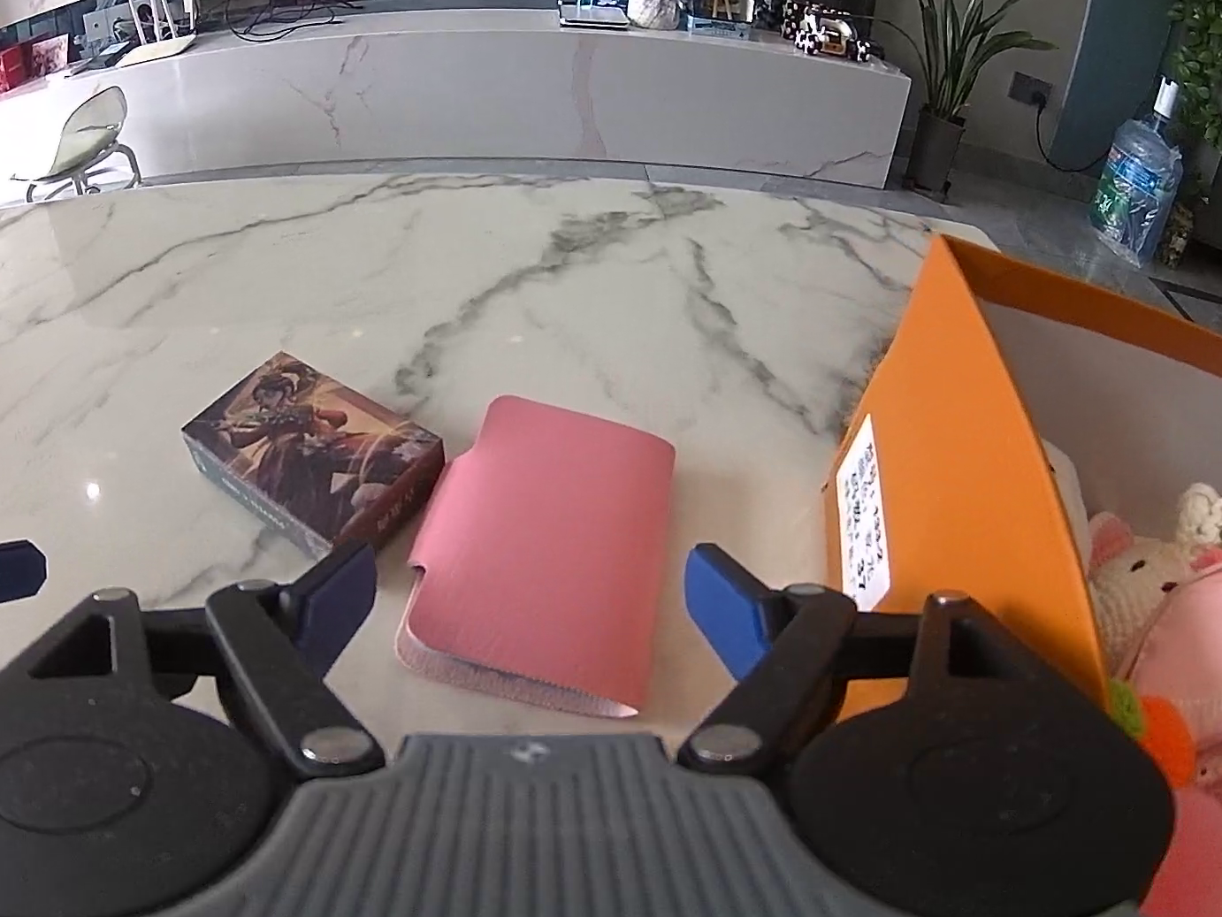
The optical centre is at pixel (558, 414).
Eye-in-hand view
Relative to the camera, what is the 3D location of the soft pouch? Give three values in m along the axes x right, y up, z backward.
0.004, -0.047, -0.196
